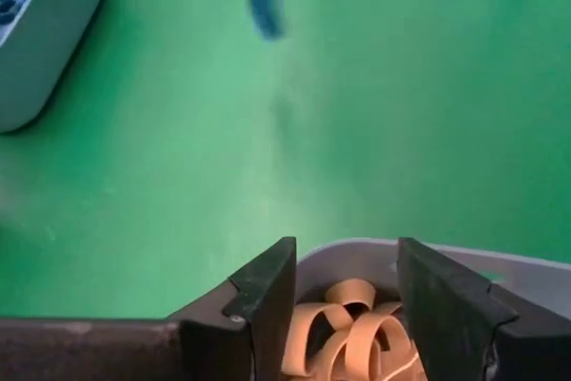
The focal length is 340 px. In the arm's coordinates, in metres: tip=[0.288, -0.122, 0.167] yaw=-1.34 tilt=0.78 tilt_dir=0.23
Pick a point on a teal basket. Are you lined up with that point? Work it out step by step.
Teal basket: pixel (23, 33)
Where the gripper would land, going straight down: (323, 301)
Gap right in the image ≈ -0.269 m
Gap up in the image ≈ 0.238 m
Image right, in the arm's axes = (cos(yaw), sin(yaw)) = (cos(-1.34), sin(-1.34)) = (0.229, -0.973)
Image up, in the arm's axes = (-sin(yaw), cos(yaw)) = (0.973, 0.229)
Move = gap right × image right + gap up × image up = -0.269 × (0.229, -0.973) + 0.238 × (0.973, 0.229) = (0.170, 0.316) m
Target = tip + move = (0.288, -0.122) + (0.170, 0.316) = (0.458, 0.194) m
Distance to move = √(0.170² + 0.316²) = 0.359 m
Lined up (within 0.02 m)? 0.359 ≥ 0.02, so no
